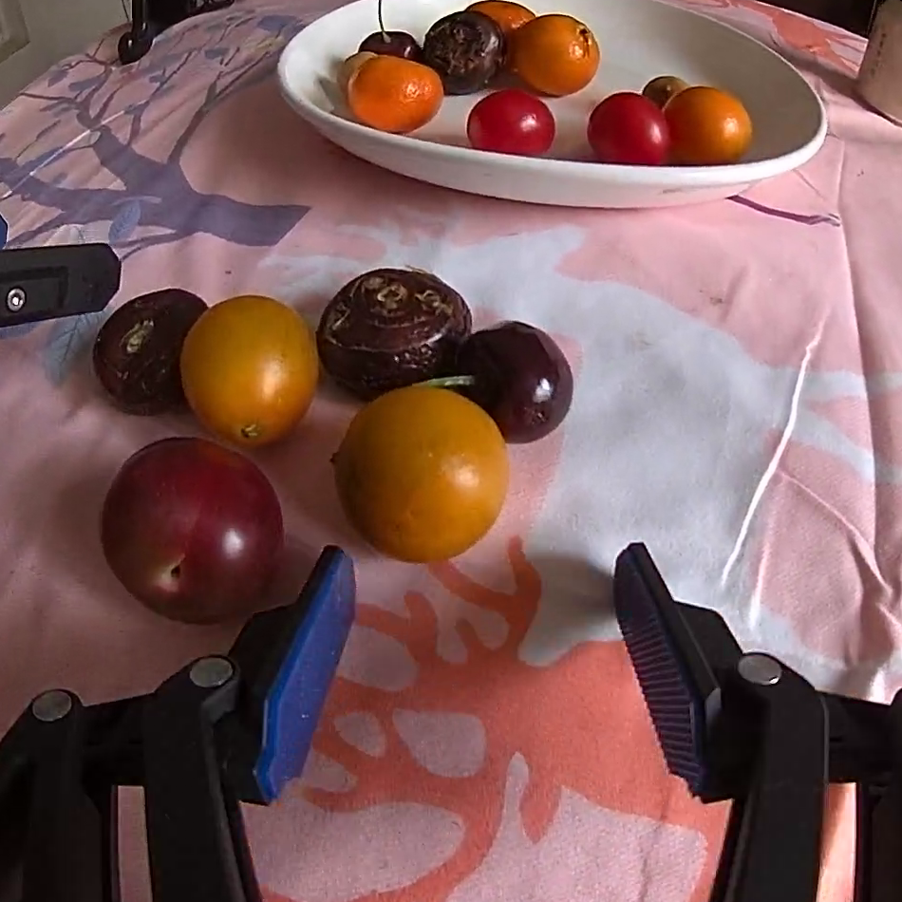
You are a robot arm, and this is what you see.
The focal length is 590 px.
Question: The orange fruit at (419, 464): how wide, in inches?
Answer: Approx. 1.4in.

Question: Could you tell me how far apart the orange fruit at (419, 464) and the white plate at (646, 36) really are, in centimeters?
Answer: Approx. 31.8cm.

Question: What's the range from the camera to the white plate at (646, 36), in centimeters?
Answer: Approx. 29.3cm.

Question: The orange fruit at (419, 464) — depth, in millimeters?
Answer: Approx. 111mm.

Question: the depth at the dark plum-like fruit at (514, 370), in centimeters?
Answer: Approx. 13.4cm.

